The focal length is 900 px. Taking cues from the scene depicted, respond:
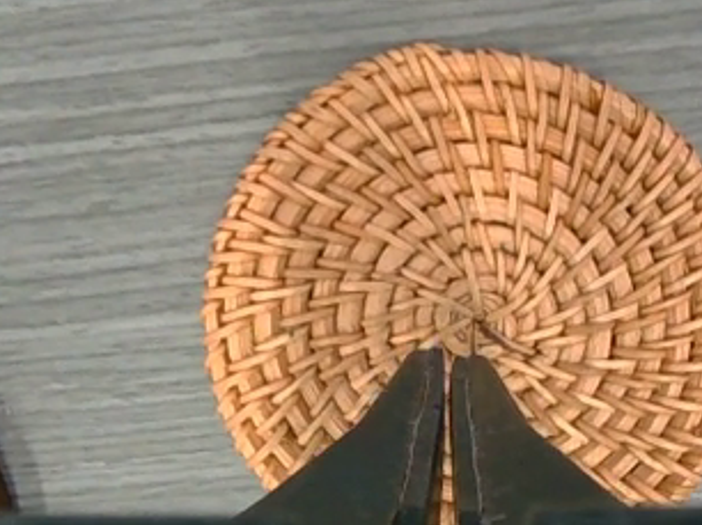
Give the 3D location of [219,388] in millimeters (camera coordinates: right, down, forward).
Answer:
(-23, 22, 164)

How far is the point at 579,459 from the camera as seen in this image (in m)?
0.159

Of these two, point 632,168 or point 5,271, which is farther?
point 5,271

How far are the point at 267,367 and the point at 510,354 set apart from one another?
4.3 cm

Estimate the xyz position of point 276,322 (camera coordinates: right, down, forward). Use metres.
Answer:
(-0.013, 0.011, 0.162)

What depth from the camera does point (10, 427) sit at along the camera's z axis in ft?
0.579

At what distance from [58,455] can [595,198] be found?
0.110 meters

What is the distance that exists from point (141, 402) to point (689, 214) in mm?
106

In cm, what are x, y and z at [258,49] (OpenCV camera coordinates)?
(-1.6, -3.8, 16.3)

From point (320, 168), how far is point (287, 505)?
0.083m

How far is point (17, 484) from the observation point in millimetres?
177

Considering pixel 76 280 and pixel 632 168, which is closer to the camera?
pixel 632 168

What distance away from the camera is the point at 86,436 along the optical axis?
0.574 ft

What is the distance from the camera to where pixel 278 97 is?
0.164 m

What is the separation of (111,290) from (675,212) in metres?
0.103

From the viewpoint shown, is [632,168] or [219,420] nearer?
[632,168]

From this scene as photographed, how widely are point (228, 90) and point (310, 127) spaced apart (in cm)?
1.8

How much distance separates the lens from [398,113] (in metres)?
0.156

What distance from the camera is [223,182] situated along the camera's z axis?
0.167 metres

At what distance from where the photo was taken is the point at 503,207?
6.06 inches

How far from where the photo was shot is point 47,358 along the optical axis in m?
0.174
